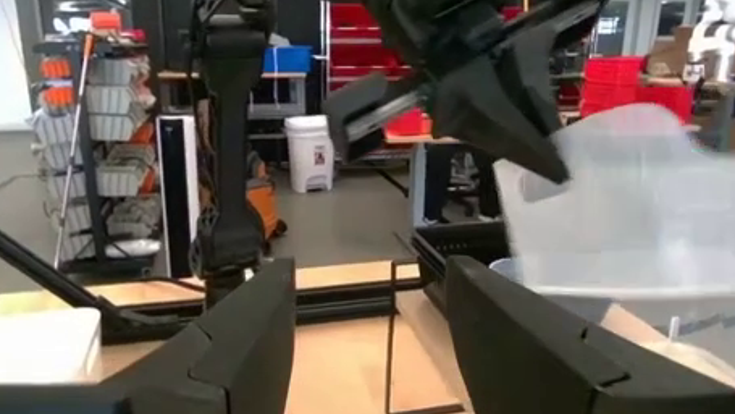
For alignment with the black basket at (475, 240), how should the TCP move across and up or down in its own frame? Right by 139 millimetres, down by 168 millimetres
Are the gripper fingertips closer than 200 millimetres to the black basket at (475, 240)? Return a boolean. False
